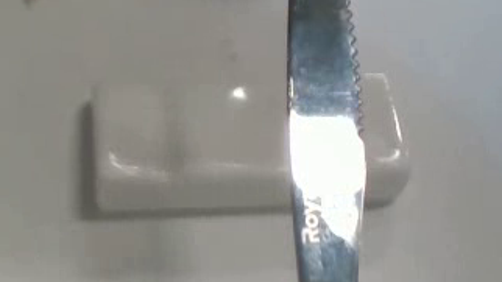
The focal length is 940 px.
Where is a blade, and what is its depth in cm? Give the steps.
Location: (323, 119)
Edge pixels: (289, 145), (363, 144)
Size in pixels = √((363 − 289)² + (145 − 144)²) = 74 px
Real size ≈ 1.4 cm
Distance = focal length × real size ÷ size in pixels = 940 × 1.4 ÷ 74 = 17.8 cm
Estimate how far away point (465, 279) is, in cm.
31.3
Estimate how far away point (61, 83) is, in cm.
32.4
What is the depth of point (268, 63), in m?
0.335
